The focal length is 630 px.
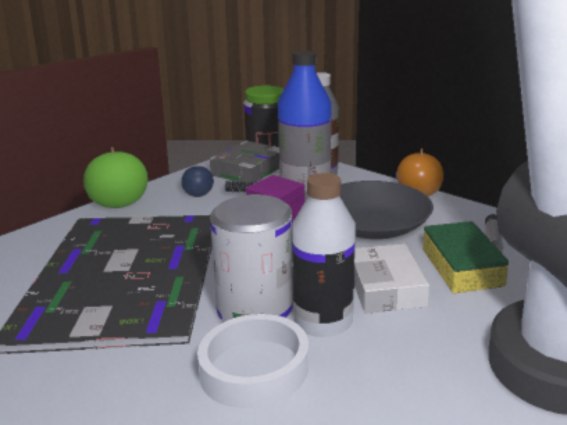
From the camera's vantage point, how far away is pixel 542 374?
1.581 ft

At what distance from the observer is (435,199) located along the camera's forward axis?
85.8 cm

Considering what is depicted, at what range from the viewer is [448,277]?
654mm

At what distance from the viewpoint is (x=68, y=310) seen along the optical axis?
64.2 centimetres

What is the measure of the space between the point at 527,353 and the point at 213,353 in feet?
0.878

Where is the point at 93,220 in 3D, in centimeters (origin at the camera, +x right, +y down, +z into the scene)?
(-22.6, 0.7, 81.3)

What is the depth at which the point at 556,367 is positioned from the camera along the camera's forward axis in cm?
48.6

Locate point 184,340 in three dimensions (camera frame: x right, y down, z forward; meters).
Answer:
(-0.087, 0.115, 0.602)

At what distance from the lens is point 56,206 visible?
45.93 inches

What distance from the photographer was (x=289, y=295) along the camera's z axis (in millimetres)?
616

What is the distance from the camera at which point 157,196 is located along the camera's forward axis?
89.3 cm

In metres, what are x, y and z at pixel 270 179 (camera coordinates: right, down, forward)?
(-0.015, -0.042, 0.804)

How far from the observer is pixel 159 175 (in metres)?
1.312
